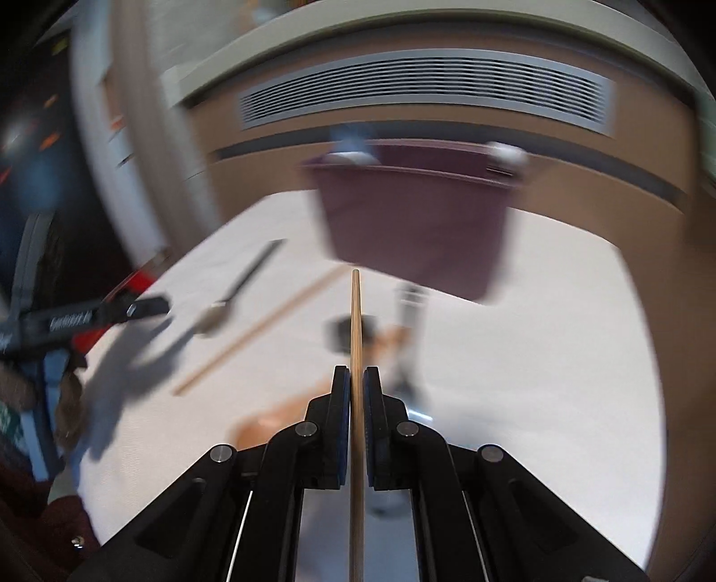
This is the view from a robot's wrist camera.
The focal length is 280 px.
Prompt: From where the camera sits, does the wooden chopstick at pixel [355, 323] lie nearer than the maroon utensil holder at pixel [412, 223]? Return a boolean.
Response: True

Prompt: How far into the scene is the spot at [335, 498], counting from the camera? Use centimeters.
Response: 12.2 cm.

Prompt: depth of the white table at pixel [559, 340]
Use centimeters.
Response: 17.0 cm.

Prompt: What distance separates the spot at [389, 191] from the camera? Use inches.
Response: 7.5 in.

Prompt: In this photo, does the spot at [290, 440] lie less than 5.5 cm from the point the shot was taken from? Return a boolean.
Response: False

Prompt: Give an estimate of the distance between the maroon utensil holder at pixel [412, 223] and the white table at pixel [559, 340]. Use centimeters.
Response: 14.9 cm.

